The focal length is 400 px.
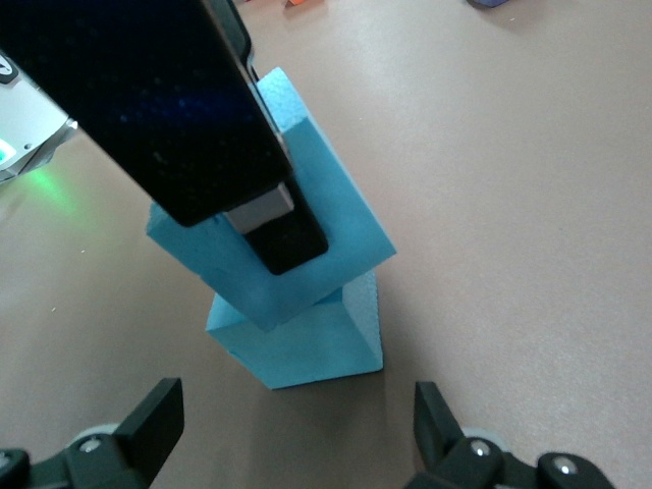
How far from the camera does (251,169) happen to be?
0.092 metres

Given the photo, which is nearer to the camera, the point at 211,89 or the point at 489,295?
the point at 211,89

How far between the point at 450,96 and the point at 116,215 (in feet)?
1.110

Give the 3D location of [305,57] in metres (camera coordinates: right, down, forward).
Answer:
(-0.030, -0.241, 0.502)

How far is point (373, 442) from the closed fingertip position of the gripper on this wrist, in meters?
0.041

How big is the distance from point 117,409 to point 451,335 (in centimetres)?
19.8

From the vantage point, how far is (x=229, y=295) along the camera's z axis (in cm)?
13.5

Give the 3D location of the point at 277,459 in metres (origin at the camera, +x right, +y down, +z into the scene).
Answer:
(-0.023, 0.099, 0.180)

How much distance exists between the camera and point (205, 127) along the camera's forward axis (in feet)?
0.273

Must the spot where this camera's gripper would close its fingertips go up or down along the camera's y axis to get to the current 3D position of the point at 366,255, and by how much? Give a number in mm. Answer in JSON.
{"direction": "up", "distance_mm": 57}

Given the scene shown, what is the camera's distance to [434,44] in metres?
0.401

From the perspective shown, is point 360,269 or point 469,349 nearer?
point 360,269

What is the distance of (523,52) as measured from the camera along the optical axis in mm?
334

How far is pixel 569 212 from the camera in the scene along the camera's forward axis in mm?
214

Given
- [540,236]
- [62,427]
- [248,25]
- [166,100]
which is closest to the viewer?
[166,100]

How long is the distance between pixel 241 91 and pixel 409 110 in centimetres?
28.2

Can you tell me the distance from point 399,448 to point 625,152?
0.687 feet

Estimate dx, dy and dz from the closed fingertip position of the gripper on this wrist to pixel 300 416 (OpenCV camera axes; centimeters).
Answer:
(-0.3, 2.3, 2.7)

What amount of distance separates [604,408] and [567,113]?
0.655ft

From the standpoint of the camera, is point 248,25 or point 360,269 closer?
point 360,269

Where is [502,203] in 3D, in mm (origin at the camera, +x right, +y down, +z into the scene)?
(104, -26, 235)

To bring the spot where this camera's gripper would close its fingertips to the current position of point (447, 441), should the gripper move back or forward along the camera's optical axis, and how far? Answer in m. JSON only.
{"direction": "back", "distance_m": 0.051}

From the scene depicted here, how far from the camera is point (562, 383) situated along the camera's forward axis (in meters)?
0.161

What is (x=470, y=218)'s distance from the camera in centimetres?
23.6

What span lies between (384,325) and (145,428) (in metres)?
0.124

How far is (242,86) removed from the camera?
80 mm

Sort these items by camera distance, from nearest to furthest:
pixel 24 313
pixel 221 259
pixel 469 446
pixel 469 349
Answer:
1. pixel 469 446
2. pixel 221 259
3. pixel 469 349
4. pixel 24 313
